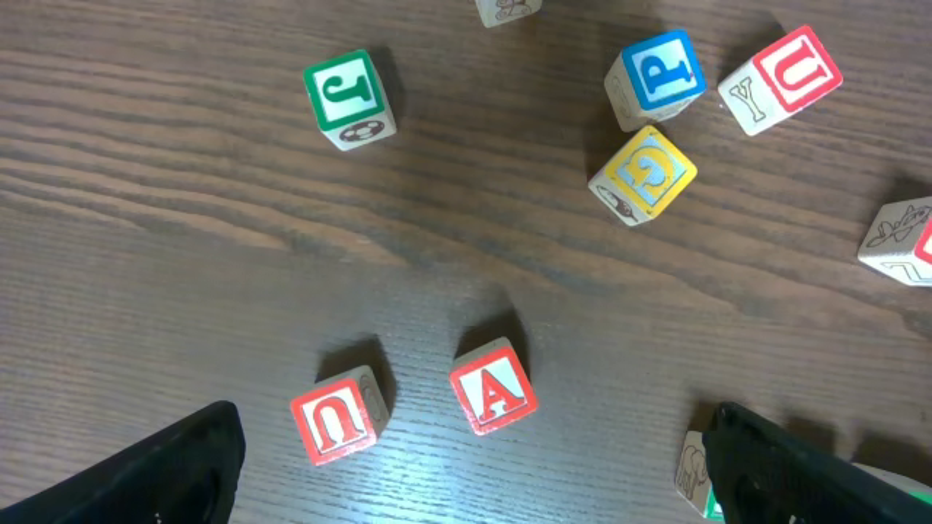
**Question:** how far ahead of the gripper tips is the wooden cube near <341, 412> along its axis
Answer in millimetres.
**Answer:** 81

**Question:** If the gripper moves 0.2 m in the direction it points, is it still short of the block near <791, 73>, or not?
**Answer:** no

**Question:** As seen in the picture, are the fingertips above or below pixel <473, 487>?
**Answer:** above

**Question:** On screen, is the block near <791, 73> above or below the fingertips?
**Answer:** above

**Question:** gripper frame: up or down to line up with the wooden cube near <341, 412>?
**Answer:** down

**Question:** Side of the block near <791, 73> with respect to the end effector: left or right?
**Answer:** right

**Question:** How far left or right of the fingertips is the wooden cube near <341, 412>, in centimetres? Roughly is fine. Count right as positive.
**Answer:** -5

